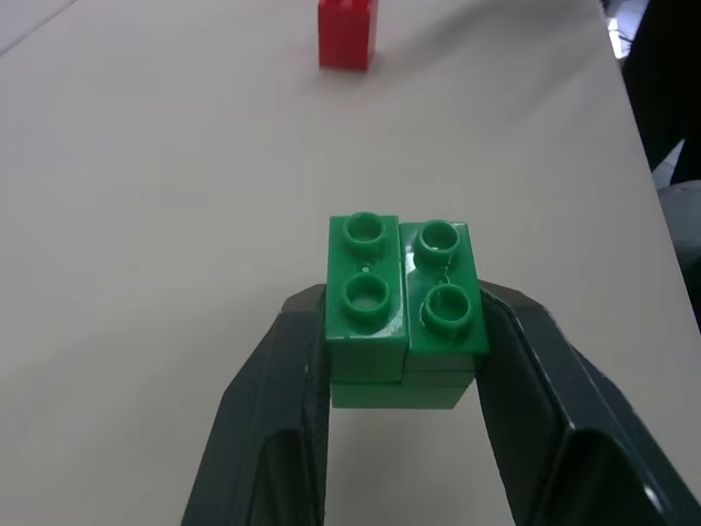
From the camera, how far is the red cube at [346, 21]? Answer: 23.2 centimetres.
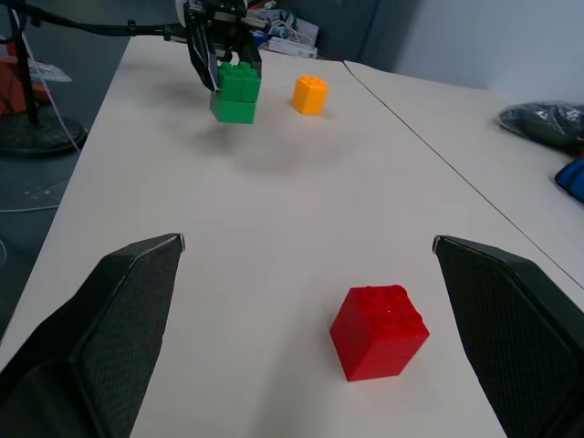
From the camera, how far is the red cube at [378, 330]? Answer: 16.2 centimetres.
